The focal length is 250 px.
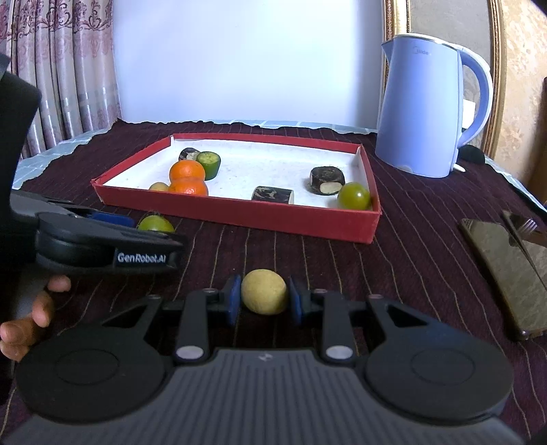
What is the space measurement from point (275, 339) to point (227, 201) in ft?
0.413

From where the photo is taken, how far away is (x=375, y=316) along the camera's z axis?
2.81 inches

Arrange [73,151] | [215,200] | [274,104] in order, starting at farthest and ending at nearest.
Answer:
[274,104] > [73,151] > [215,200]

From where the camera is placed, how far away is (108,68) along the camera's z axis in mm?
957

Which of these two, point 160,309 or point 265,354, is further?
point 160,309

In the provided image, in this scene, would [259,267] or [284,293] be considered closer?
[284,293]

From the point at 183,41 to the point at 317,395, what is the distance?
1.134 metres

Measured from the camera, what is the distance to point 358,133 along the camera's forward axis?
1.866 ft

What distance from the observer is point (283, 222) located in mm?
222

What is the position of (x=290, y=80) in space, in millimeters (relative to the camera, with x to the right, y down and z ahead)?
(92, -475, 795)

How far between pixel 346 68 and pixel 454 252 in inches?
29.03

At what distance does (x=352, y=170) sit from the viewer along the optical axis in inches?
13.47

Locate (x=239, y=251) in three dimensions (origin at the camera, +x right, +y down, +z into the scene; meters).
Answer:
(-0.021, 0.028, 0.210)

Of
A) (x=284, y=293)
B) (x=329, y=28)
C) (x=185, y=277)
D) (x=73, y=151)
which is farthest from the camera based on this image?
(x=329, y=28)

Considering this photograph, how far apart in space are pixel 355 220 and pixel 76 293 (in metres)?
0.240

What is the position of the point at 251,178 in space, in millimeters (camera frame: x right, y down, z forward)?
(-16, -50, 325)

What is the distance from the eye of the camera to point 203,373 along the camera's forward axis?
49mm

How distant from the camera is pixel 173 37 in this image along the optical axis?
82.0 centimetres

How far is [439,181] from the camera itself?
0.331 m

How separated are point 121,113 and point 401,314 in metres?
1.422

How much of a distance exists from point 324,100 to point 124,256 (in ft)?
2.775

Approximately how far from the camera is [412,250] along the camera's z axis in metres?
0.201
